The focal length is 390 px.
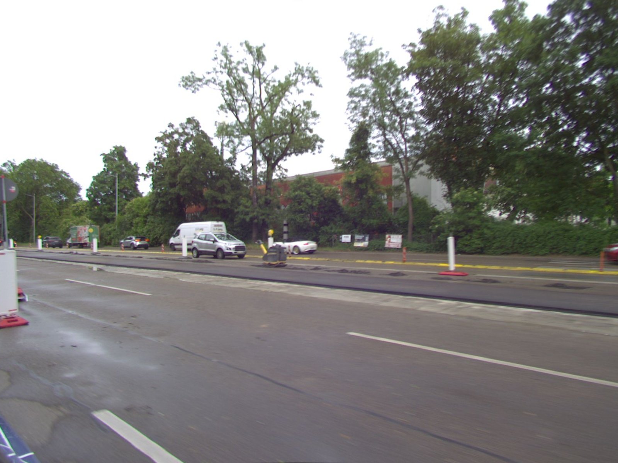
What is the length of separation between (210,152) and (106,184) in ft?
98.1

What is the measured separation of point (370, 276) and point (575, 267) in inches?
333

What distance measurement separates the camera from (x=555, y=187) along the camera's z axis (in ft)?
69.4

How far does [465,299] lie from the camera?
8.56m

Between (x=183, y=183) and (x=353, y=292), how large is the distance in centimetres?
3015

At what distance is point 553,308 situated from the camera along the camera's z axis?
7486 mm

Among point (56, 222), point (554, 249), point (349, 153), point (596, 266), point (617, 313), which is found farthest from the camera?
point (56, 222)

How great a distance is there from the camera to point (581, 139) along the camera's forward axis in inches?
757

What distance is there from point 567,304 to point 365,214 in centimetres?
2039

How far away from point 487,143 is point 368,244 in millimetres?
9884

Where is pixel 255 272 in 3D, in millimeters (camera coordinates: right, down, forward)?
(-2037, 1536, 14688)

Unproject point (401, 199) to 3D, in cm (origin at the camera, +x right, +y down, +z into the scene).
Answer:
(683, -230, 2886)

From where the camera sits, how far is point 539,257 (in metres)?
19.4

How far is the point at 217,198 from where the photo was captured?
35827 millimetres

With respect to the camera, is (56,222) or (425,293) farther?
(56,222)

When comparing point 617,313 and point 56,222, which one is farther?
point 56,222

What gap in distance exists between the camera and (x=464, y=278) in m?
11.8

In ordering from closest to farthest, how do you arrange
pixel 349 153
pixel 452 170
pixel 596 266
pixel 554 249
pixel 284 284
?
pixel 284 284 → pixel 596 266 → pixel 554 249 → pixel 452 170 → pixel 349 153

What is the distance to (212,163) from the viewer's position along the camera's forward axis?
35.4 m

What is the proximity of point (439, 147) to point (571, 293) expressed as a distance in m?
17.9

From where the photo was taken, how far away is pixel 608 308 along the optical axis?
719 cm

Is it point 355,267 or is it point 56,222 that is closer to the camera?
point 355,267

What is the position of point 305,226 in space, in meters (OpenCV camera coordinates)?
(-0.33, -0.43, 33.49)
